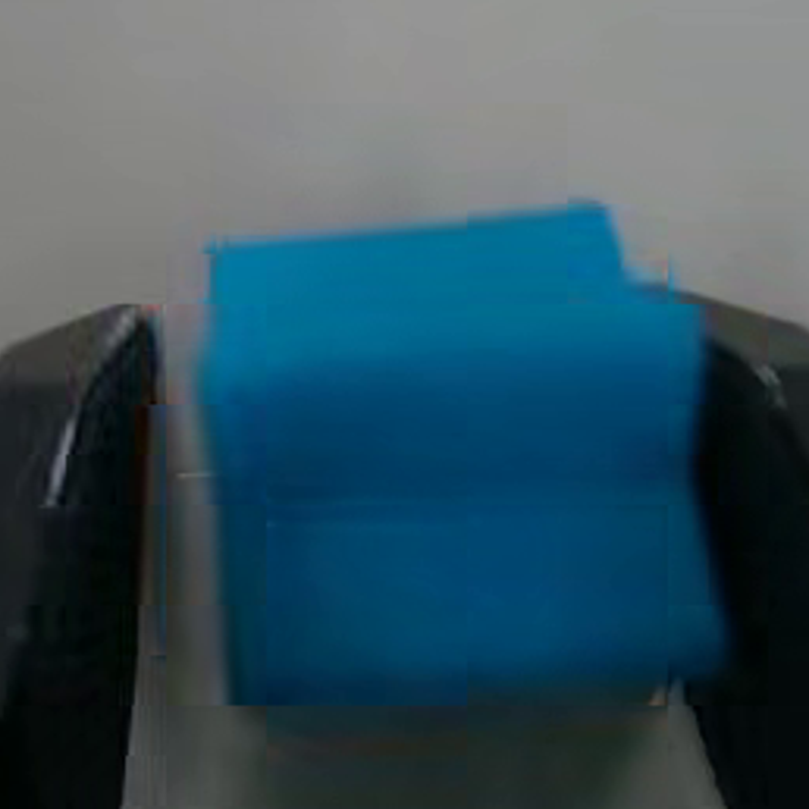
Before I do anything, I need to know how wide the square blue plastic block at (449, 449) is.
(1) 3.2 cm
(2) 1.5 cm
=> 1
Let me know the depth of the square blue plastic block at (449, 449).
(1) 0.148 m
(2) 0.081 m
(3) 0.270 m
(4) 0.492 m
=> 2
